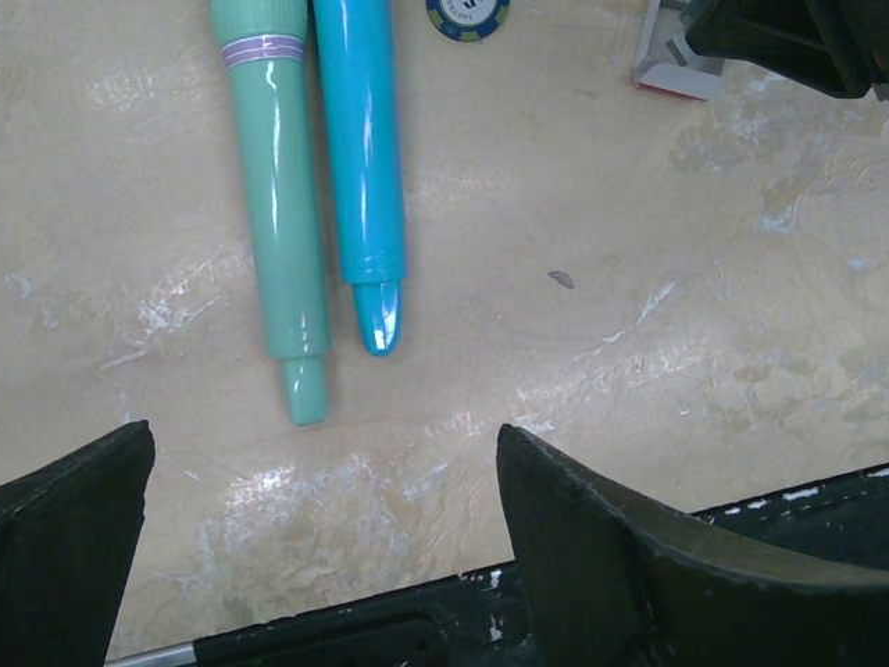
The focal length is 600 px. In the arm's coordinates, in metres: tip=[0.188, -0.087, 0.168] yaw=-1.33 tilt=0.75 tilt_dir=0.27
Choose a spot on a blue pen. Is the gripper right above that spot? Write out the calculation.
Blue pen: pixel (378, 264)
Where the gripper would land: (344, 356)
Error right in the image ≈ 0.017 m
Error up in the image ≈ 0.046 m
Image right, in the arm's axes = (cos(yaw), sin(yaw)) = (cos(-1.33), sin(-1.33)) = (0.238, -0.971)
Image up, in the arm's axes = (-sin(yaw), cos(yaw)) = (0.971, 0.238)
Move = error right × image right + error up × image up = 0.017 × (0.238, -0.971) + 0.046 × (0.971, 0.238) = (0.049, -0.006) m
New position = tip + move = (0.188, -0.087) + (0.049, -0.006) = (0.237, -0.093) m
Length of the move = √(0.049² + (-0.006)²) = 0.049 m
Lined up (within 0.02 m)? 0.049 ≥ 0.02, so no
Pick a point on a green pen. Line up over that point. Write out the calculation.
Green pen: pixel (246, 40)
Where the gripper would land: (344, 356)
Error right in the image ≈ -0.041 m
Error up in the image ≈ 0.139 m
Image right, in the arm's axes = (cos(yaw), sin(yaw)) = (cos(-1.33), sin(-1.33)) = (0.238, -0.971)
Image up, in the arm's axes = (-sin(yaw), cos(yaw)) = (0.971, 0.238)
Move = error right × image right + error up × image up = -0.041 × (0.238, -0.971) + 0.139 × (0.971, 0.238) = (0.125, 0.073) m
New position = tip + move = (0.188, -0.087) + (0.125, 0.073) = (0.313, -0.014) m
Length of the move = √(0.125² + 0.073²) = 0.145 m
Already lined up (within 0.02 m)? 0.145 ≥ 0.02, so no
